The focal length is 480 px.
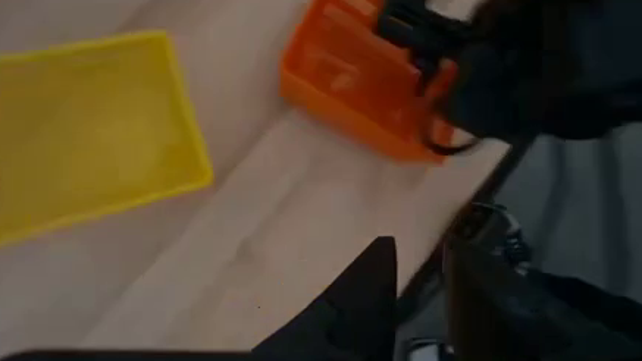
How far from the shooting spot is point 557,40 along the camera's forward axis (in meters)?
0.24

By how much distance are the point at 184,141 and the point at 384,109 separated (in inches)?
7.02

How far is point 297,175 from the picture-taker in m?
0.43

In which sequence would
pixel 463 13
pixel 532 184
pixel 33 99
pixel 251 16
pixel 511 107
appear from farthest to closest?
pixel 532 184 → pixel 463 13 → pixel 251 16 → pixel 33 99 → pixel 511 107

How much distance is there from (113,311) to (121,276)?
29 millimetres

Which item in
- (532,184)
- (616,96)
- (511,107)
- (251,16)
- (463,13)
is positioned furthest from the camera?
(532,184)

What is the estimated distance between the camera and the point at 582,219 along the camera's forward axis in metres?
1.54

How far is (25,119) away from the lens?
1.248ft

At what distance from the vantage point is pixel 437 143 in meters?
0.41

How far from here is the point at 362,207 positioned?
453 millimetres

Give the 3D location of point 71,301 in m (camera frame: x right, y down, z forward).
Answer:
(-0.193, 0.095, 0.397)

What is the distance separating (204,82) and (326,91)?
0.341 feet

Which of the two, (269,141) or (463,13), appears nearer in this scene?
(269,141)

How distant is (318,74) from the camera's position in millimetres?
430

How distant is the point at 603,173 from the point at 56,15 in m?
1.68

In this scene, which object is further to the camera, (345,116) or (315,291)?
(315,291)

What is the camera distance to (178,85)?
354 millimetres

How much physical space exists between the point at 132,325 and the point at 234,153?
162 mm

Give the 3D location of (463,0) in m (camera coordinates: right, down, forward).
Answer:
(0.144, -0.183, 0.466)

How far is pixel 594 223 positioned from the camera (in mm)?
1560

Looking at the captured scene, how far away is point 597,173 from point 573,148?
0.14 m

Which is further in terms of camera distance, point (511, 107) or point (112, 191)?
point (112, 191)

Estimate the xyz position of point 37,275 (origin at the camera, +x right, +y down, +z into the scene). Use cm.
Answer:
(-21.4, 7.2, 39.0)
